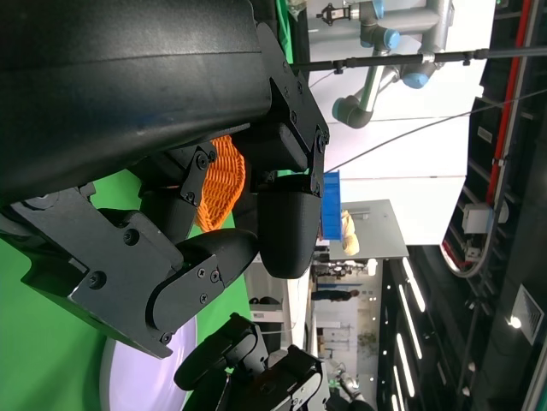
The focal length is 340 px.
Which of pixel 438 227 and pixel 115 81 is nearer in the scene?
pixel 115 81

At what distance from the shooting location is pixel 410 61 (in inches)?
37.24

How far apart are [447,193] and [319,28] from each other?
1435 millimetres

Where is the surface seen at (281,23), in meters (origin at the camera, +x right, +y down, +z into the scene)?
(0.006, -0.518, 0.941)

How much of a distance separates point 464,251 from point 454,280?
633mm

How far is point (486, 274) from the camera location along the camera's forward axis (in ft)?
15.140

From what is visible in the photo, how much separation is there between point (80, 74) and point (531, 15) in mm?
4371

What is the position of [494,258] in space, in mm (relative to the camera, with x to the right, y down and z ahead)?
(2940, 704, 4516)

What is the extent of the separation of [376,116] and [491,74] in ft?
9.935

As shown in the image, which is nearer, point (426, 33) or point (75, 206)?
point (75, 206)

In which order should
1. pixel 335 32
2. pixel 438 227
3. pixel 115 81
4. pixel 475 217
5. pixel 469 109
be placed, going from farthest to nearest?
pixel 475 217 > pixel 438 227 > pixel 469 109 > pixel 335 32 > pixel 115 81

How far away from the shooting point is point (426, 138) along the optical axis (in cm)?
212.4

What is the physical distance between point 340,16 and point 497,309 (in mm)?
4542

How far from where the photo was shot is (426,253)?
5.733 m

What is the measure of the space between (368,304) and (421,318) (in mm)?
920

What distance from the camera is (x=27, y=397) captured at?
0.856 ft

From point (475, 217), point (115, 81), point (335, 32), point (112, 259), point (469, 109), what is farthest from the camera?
point (475, 217)

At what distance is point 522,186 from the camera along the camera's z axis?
394.9 centimetres

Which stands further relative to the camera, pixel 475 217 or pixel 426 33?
pixel 475 217

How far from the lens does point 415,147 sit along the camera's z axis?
7.097 feet

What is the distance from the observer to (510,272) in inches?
162.04

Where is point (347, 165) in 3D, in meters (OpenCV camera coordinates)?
(0.459, -0.276, 2.262)

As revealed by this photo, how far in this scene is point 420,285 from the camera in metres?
5.776
